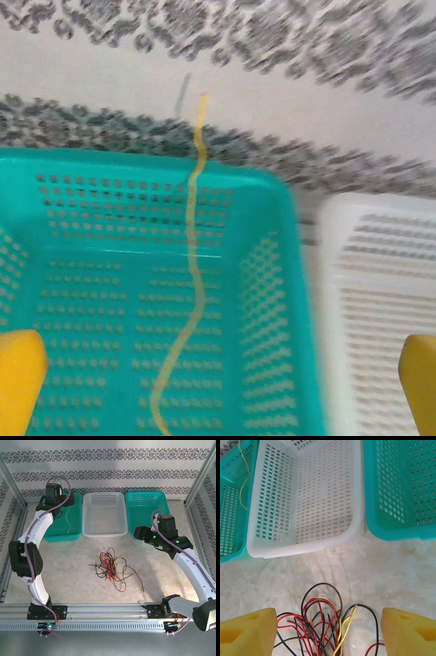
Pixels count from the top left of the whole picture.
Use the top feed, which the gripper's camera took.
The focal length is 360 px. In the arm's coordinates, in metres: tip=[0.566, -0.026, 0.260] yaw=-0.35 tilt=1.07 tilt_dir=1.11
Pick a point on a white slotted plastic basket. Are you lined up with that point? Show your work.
White slotted plastic basket: at (407, 273)
Going straight down, the gripper lands at: (167, 426)
Offset right in the image ≈ 0.237 m
Offset up in the image ≈ 0.142 m
Image right, in the arm's axes = (cos(yaw), sin(yaw)) = (cos(-0.35), sin(-0.35)) = (0.939, -0.343)
Image up, in the arm's axes = (-sin(yaw), cos(yaw)) = (0.343, 0.939)
Move = offset right · image right + offset up · image up = 0.237 · (0.939, -0.343) + 0.142 · (0.343, 0.939) = (0.271, 0.052) m
New position = tip + move = (0.566, -0.026) + (0.271, 0.052) = (0.837, 0.026) m
Length of the move = √(0.271² + 0.052²) = 0.276 m
Lined up (within 0.02 m)? 0.276 ≥ 0.02, so no
